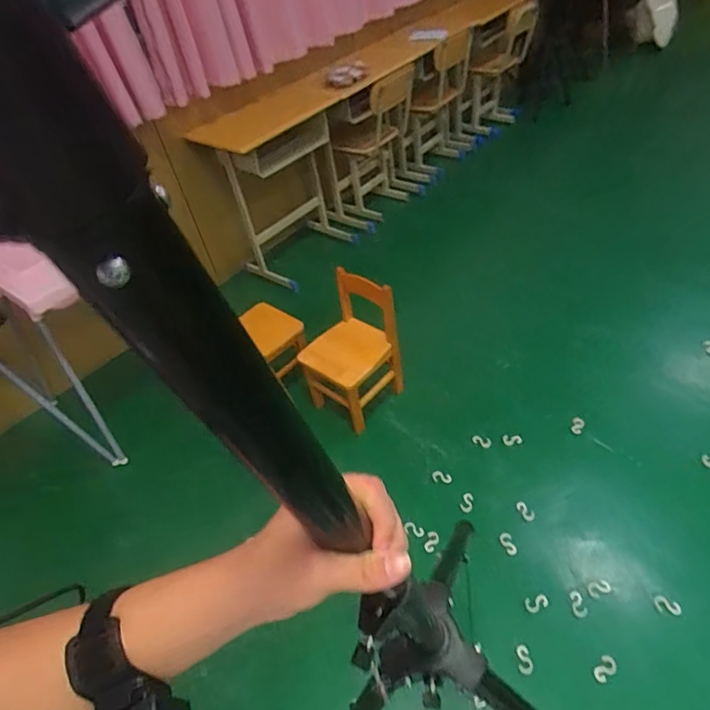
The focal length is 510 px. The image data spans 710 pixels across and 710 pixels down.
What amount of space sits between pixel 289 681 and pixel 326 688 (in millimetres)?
93

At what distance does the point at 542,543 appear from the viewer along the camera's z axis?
151.8 centimetres

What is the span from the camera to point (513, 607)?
1.409 meters

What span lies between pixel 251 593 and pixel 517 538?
4.666ft

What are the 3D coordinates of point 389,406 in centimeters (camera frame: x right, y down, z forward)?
(14.6, 22.0, 218.7)

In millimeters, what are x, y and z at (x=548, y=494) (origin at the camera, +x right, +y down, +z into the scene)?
(612, 439, 1611)

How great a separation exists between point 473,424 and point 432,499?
21.94 inches

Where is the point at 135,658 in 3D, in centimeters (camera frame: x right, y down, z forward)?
(-13.8, 19.1, 32.1)

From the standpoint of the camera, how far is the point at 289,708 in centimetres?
124.5

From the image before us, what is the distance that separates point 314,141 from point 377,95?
540 millimetres

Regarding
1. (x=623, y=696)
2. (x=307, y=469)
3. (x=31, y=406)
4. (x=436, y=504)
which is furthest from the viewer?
(x=31, y=406)

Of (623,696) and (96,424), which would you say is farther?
(96,424)

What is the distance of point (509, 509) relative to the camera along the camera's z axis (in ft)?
5.250

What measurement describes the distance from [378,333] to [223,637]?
1.524 meters

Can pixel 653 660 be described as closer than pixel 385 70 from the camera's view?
Yes

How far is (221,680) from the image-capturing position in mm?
1273

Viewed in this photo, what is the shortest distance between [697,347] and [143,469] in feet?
7.475

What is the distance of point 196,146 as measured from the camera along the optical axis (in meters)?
2.290

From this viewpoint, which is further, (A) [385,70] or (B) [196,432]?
(A) [385,70]

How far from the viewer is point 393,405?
2.183 m

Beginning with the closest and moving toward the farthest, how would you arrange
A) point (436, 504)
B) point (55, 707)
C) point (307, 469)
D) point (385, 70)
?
point (307, 469)
point (55, 707)
point (436, 504)
point (385, 70)

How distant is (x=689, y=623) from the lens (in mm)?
1326

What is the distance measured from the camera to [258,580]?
1.007 ft
